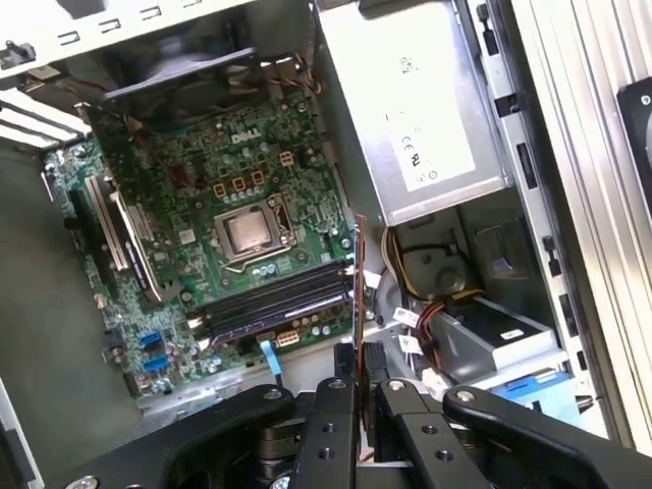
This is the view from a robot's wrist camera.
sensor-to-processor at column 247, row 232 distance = 371 mm.
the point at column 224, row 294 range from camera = 375 mm.
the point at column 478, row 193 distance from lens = 239 mm.
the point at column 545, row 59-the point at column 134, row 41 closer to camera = The point at column 134, row 41.
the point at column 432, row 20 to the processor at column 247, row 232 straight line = 227 mm.
